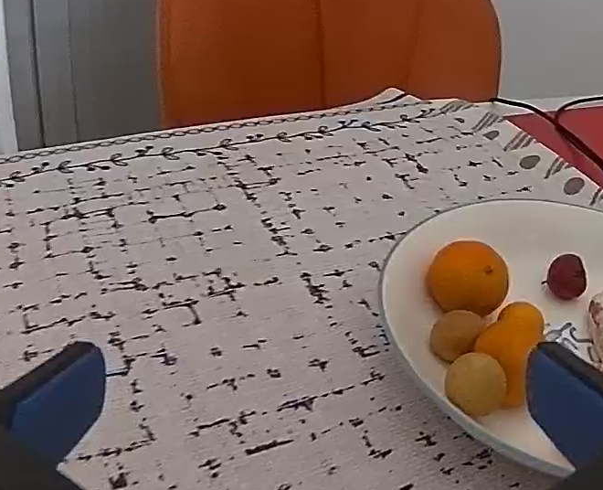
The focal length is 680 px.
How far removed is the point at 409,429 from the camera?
294 mm

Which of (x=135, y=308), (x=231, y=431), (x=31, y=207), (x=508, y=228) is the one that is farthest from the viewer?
(x=31, y=207)

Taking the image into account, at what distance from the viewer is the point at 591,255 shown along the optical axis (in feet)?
1.245

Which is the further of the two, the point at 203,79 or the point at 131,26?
the point at 131,26

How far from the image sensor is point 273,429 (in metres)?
0.292

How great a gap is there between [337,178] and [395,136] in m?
0.093

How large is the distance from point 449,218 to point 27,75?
1.480 meters

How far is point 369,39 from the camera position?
85.4cm

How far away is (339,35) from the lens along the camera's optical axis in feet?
2.761

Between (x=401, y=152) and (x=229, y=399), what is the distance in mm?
267

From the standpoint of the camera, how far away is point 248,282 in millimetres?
371

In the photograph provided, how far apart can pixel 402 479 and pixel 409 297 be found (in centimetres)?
9.4

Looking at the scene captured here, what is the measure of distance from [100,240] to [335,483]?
207 millimetres

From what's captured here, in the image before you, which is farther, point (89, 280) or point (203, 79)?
point (203, 79)

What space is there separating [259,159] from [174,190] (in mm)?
73

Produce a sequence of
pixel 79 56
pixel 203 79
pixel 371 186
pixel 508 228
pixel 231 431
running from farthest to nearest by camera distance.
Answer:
pixel 79 56
pixel 203 79
pixel 371 186
pixel 508 228
pixel 231 431

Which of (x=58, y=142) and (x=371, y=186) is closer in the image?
(x=371, y=186)

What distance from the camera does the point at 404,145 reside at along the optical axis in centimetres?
51.6

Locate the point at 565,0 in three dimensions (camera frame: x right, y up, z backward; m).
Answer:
(0.465, 0.425, -1.080)

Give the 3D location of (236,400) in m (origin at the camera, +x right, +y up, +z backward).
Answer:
(-0.030, -0.071, -0.302)

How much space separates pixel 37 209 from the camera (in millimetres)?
419

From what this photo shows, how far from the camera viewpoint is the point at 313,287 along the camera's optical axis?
374 millimetres

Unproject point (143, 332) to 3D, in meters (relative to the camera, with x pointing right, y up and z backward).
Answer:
(-0.078, -0.044, -0.331)
